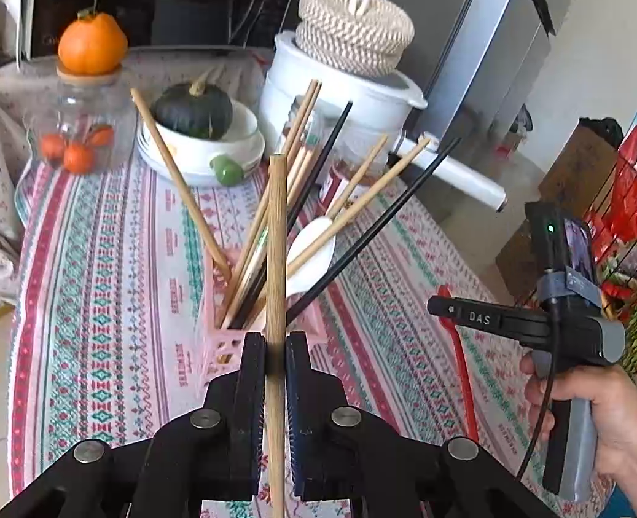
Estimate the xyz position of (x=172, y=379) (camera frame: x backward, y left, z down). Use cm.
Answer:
(-28.0, 11.7, 10.0)

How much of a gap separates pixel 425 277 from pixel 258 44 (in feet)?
1.652

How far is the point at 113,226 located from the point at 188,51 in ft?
1.242

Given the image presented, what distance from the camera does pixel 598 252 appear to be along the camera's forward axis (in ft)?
1.535

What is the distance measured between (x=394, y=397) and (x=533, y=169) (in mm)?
3079

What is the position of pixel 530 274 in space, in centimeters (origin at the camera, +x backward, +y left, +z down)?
(-113.8, -72.4, 5.8)

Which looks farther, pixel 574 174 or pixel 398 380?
pixel 574 174

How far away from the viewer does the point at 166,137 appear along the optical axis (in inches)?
15.76

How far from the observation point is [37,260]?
0.958 ft

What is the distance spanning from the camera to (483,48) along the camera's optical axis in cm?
57.4

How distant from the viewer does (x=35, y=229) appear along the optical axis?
1.031 ft

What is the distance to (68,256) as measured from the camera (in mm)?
313

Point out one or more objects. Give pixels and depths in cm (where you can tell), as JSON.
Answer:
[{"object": "patterned tablecloth", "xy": [116, 263], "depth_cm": 33.4}, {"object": "white spoon", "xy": [319, 258], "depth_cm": 25.5}, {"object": "wooden chopstick", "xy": [277, 251], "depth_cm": 13.5}, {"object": "dark squash", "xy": [199, 122], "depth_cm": 41.7}, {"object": "pink openwork holder", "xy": [226, 346], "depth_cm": 23.0}, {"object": "white pot", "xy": [337, 98]}]

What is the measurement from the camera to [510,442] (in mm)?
342

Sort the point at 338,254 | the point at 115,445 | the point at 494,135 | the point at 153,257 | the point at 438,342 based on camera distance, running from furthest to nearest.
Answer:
the point at 494,135 > the point at 338,254 > the point at 438,342 > the point at 153,257 > the point at 115,445

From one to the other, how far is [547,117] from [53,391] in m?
3.358

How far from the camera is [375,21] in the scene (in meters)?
0.434

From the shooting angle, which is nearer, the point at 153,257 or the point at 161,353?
the point at 161,353
